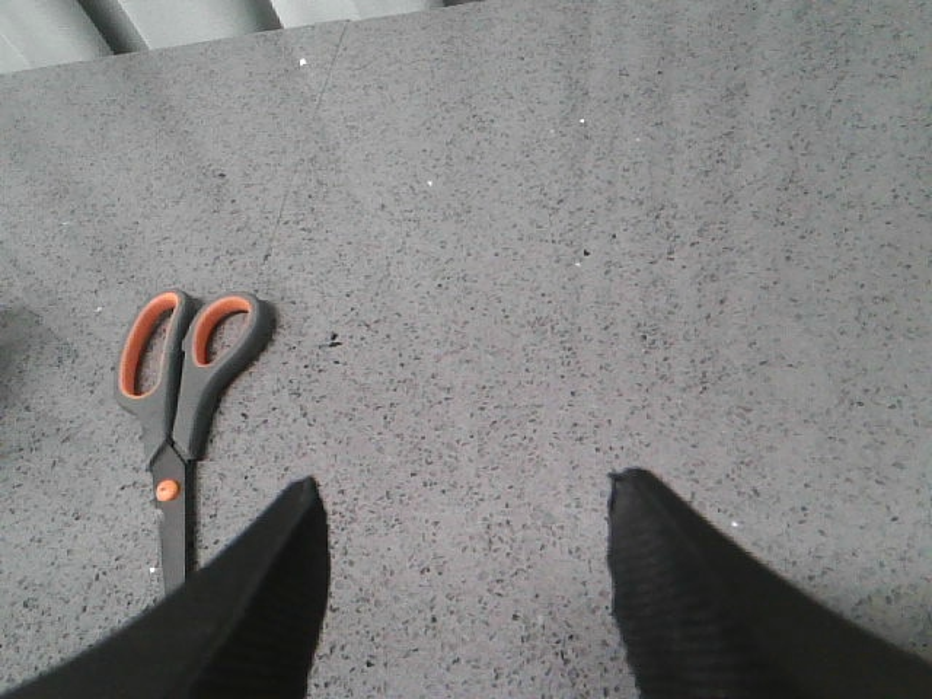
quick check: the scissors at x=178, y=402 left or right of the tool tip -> left
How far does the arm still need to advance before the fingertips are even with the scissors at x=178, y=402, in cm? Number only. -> 21.2
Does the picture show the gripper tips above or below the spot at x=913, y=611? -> above
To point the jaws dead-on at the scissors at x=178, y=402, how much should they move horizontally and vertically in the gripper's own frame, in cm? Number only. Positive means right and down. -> -13.7, 8.0
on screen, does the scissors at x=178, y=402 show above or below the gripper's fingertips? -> above
